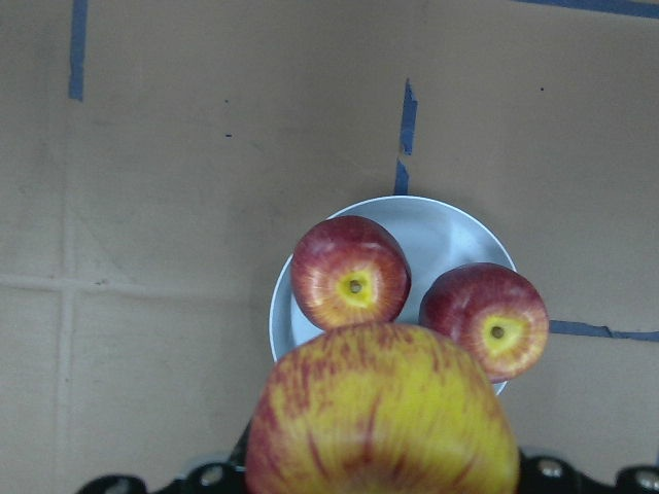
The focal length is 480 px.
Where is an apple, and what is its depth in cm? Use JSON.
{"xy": [376, 407], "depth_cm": 10.2}
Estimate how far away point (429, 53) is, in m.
0.339
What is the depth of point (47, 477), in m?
0.362
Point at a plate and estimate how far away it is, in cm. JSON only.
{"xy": [440, 239], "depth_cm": 34.7}
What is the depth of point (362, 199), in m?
0.348
